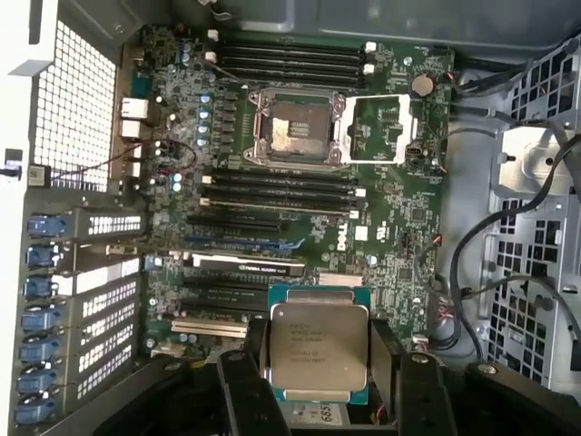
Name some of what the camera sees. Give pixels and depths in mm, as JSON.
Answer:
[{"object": "cpu", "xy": [319, 347], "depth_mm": 157}]

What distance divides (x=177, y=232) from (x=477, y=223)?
30.1 centimetres

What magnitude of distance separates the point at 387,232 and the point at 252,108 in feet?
0.581

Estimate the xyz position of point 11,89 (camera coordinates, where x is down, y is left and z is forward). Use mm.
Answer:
(-74, 157, 199)

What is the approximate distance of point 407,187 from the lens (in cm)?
34.8

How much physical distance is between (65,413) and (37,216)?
0.138 m

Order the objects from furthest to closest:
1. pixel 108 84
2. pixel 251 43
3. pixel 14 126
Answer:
pixel 251 43 → pixel 108 84 → pixel 14 126

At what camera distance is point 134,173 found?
333 millimetres

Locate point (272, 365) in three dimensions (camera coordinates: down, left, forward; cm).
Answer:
(6.3, 0.8, 15.8)

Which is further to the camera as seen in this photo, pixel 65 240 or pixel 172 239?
pixel 172 239

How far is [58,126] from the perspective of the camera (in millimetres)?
244

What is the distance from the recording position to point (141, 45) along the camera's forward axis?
333 millimetres

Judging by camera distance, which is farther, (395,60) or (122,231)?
(395,60)

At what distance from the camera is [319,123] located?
0.344m

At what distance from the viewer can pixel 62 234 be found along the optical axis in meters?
0.238

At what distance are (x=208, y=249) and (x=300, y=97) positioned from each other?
0.170 meters

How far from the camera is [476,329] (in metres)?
0.363

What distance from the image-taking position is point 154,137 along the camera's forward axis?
346 mm
